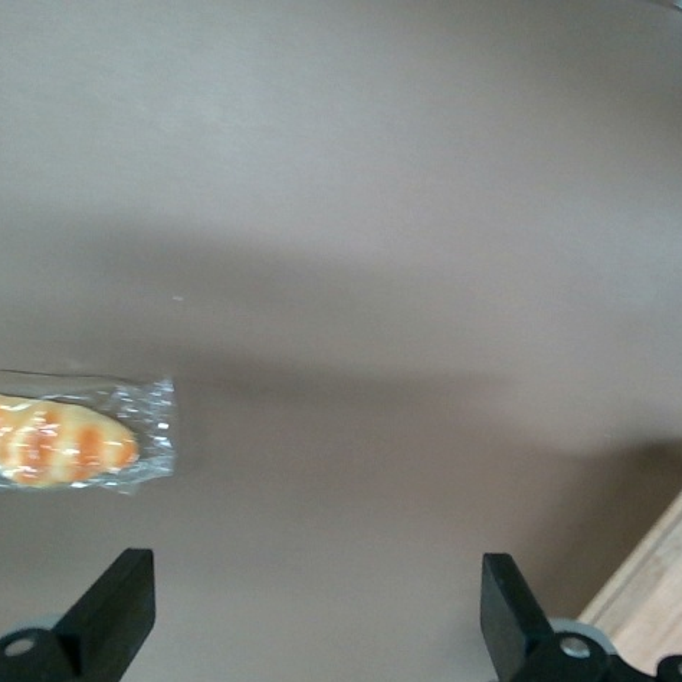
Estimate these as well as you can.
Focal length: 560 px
For alignment with the roll, what lateral step should the arm take?
[A] right 22.1 cm
[B] left 22.1 cm
Answer: B
How far is the roll beyond where the jaws currently end, along the gripper axis?
[A] 14.6 cm
[B] 23.5 cm
[C] 61.1 cm
[D] 37.9 cm
Answer: B
